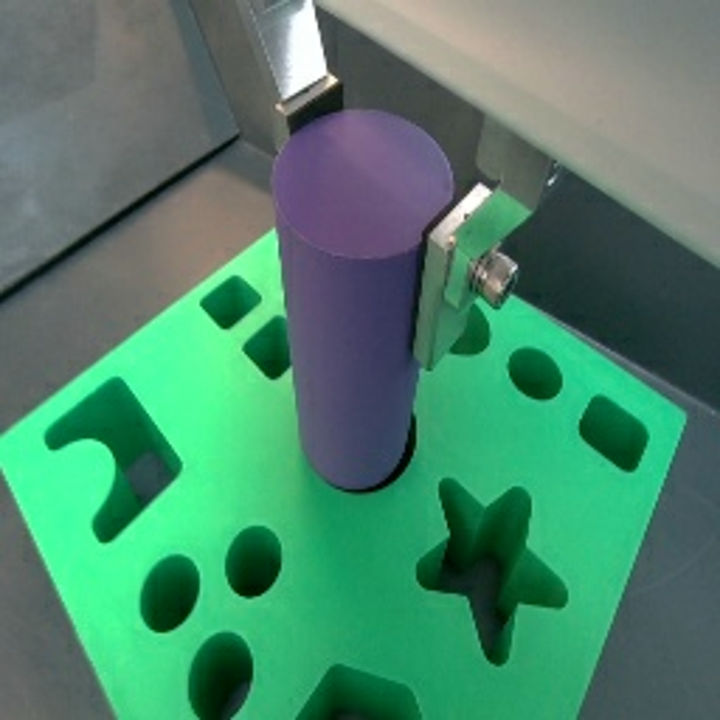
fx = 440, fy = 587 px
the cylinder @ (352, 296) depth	11.4cm
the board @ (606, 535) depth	17.5cm
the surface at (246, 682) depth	18.7cm
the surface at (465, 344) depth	26.5cm
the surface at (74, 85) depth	36.1cm
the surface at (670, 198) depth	6.6cm
